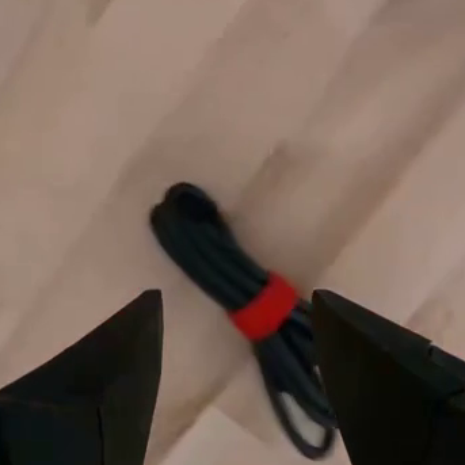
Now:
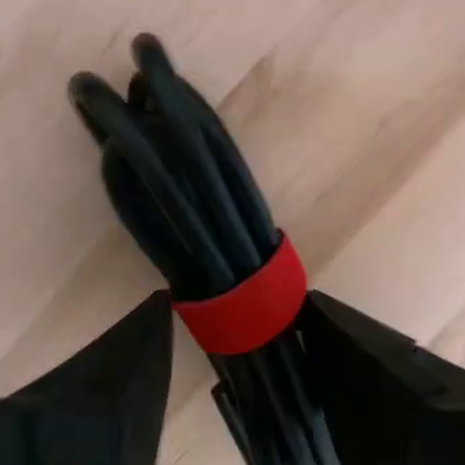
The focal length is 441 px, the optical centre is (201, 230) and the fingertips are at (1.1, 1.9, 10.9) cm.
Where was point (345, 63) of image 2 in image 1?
[331, 140]
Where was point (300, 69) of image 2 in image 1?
[303, 147]
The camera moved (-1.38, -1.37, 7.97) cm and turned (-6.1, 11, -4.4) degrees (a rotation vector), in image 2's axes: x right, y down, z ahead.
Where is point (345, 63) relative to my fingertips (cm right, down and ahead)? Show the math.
Same point in image 1: (331, 140)
Lens distortion: small
Without the rotation = (331, 140) rotated by (6.1, -11, 4.4) degrees = (253, 101)
Parallax in x = 253 - 345 = -92 px
Pixels from centre = 253 - 201 = 52 px
Depth = (focal length × move right - pixels from centre × move ahead) / parallax = (441 × (-1.38) - 52 × 7.97) / (-92) = (-608.58 - 414.44) / (-92) = -1023.02 / (-92) = 11.1 cm
Right of the camera = (x - centre x) × depth / focal length = (345 - 201) × 11.1 / 441 = 3.6 cm
Down from the camera = (y - centre y) × depth / focal length = (63 - 230) × 11.1 / 441 = -4.2 cm
From the fingertips = (right, down, depth) - fingertips = (3.6, -4.2, 11.1) - (1.1, 1.9, 10.9) = (2.5, -6.1, 0.2) cm
Between the fingers? no
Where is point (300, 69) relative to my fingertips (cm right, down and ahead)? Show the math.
Same point in image 1: (303, 147)
Lens distortion: small
Without the rotation = (303, 147) rotated by (6.1, -11, 4.4) degrees = (226, 105)
Parallax in x = 226 - 300 = -74 px
Pixels from centre = 226 - 201 = 25 px
Depth = (focal length × move right - pixels from centre × move ahead) / parallax = (441 × (-1.38) - 25 × 7.97) / (-74) = (-608.58 - 199.25) / (-74) = -807.83 / (-74) = 10.9 cm
Right of the camera = (x - centre x) × depth / focal length = (300 - 201) × 10.9 / 441 = 2.4 cm
Down from the camera = (y - centre y) × depth / focal length = (69 - 230) × 10.9 / 441 = -4.0 cm
From the fingertips = (right, down, depth) - fingertips = (2.4, -4.0, 10.9) - (1.1, 1.9, 10.9) = (1.3, -5.9, 0.0) cm
Between the fingers? no
